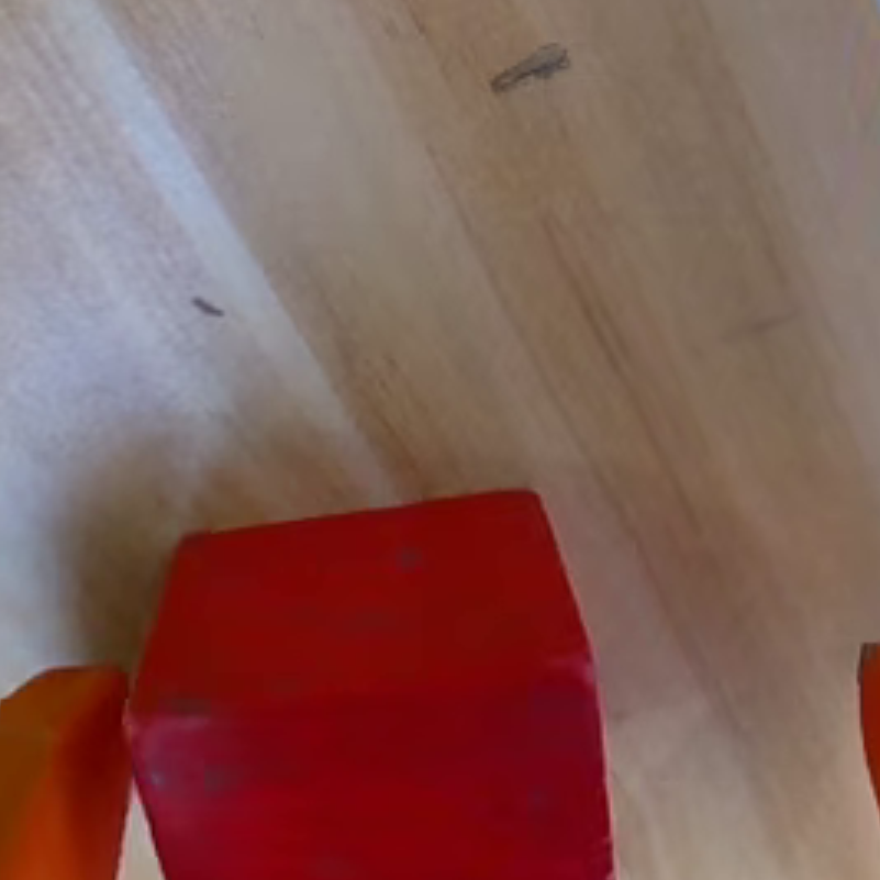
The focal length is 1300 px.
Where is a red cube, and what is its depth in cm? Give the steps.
Location: (367, 736)
Opposite edges: (146, 810), (600, 746)
Span in the image = sqrt((600 - 146)**2 + (810 - 746)**2) = 458 px
Physical span ~ 3.8 cm
Distance from the camera = focal length * physical span / span in the image = 1300 * 3.8 / 458 = 10.8 cm
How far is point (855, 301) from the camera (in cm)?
13.5
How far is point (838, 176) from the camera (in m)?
0.129
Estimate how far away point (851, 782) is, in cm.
16.2
